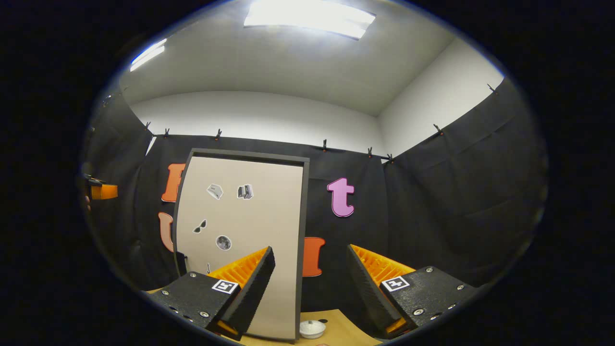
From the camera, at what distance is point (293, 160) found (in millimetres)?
435

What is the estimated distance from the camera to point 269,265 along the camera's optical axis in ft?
0.369

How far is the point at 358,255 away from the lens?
0.111 m

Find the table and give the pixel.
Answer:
(336, 331)

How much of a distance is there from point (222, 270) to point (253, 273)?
0.023 m

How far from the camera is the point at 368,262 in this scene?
0.320ft

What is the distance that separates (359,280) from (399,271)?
0.031 meters

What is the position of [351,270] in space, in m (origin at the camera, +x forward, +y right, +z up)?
(0.108, 0.038, -0.093)

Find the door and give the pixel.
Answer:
[245, 230]

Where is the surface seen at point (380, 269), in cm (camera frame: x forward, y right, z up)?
(8.3, 5.2, -7.5)

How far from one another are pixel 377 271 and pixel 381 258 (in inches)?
0.56

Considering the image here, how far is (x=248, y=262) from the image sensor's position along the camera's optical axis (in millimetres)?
97

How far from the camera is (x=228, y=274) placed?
0.075 meters

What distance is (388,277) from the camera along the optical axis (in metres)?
0.072

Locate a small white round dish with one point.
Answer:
(312,328)

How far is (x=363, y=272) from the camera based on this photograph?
0.272 feet
